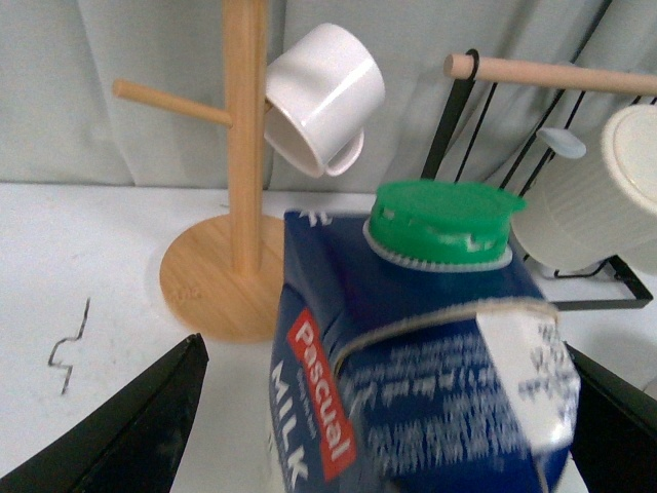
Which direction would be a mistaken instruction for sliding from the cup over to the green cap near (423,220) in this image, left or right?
left
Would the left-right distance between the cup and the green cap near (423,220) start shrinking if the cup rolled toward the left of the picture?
no
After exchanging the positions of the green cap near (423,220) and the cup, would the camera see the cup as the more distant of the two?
no
